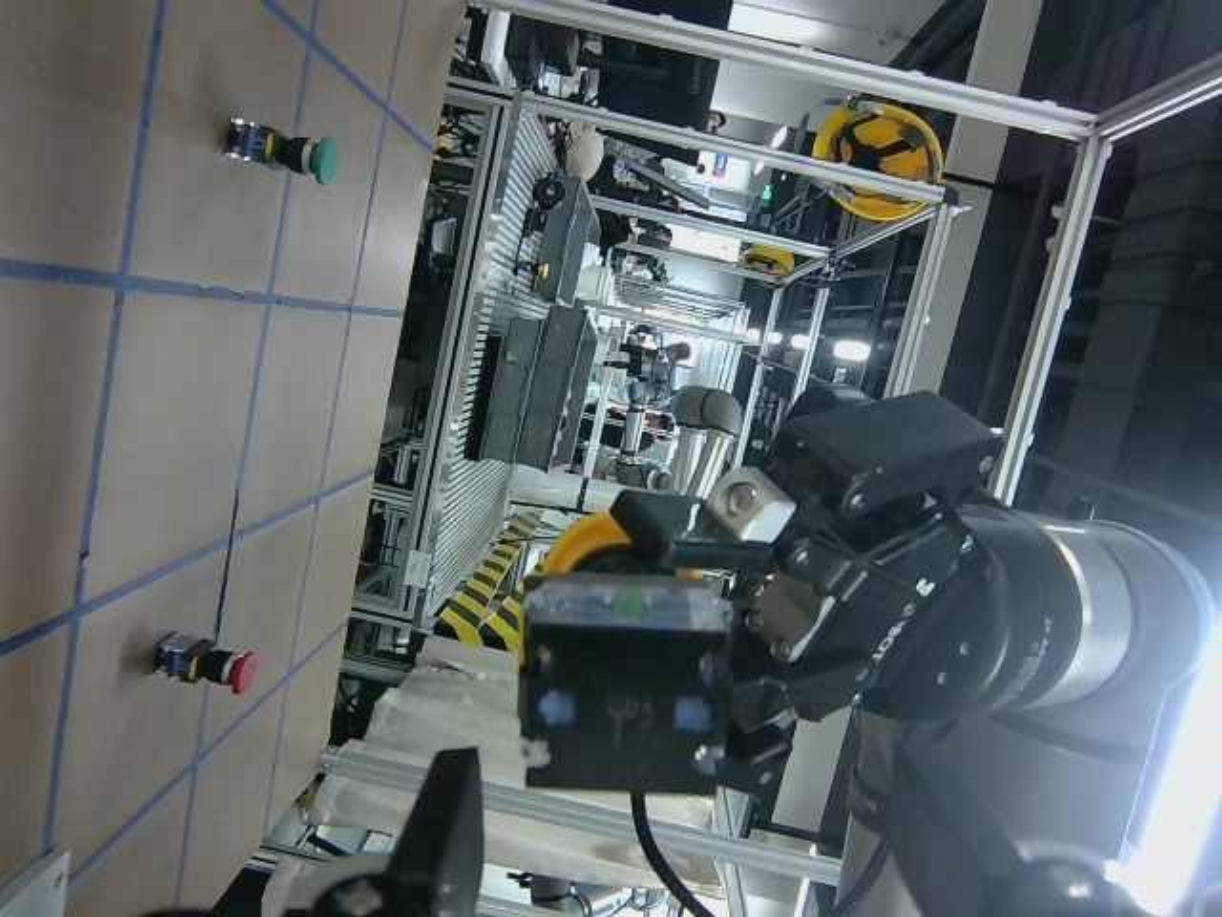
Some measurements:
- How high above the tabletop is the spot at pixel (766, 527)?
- about 15.7 inches
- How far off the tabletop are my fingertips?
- about 15.1 inches
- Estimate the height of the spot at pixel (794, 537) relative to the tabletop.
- about 16.0 inches
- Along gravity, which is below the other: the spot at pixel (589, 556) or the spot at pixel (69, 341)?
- the spot at pixel (69, 341)
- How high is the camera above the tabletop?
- about 14.1 inches
